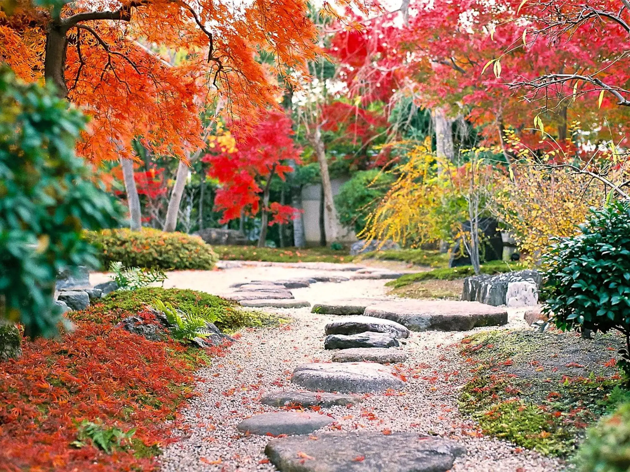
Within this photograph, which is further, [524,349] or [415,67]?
[415,67]

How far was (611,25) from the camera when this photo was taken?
6797mm

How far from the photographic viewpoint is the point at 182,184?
1273cm

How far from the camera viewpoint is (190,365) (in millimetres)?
4402

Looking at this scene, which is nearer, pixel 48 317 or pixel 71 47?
pixel 48 317

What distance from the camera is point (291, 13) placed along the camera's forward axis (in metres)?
3.88

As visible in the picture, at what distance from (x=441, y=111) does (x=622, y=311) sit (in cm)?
986

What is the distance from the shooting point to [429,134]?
1616 cm

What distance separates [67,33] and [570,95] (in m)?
3.49

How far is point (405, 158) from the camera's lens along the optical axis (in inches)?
682

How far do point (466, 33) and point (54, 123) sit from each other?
8154mm

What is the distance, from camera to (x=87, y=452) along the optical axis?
8.03 feet

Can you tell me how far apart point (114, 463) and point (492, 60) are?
314 cm

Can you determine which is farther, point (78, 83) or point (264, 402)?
point (78, 83)

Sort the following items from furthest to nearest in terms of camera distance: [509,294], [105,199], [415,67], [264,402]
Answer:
[415,67]
[509,294]
[264,402]
[105,199]

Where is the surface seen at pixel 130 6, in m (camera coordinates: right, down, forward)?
(-1.18, -1.47, 3.81)

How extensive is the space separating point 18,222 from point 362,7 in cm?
291

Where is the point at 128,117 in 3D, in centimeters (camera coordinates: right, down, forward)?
(-142, -90, 453)

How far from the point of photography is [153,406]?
3.41m

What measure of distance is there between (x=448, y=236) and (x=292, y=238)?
34.2 ft

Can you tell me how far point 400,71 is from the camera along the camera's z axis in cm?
1079

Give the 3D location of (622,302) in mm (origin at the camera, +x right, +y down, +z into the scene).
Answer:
(1564, 339, 3027)

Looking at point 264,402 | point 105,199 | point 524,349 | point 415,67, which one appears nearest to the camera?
point 105,199
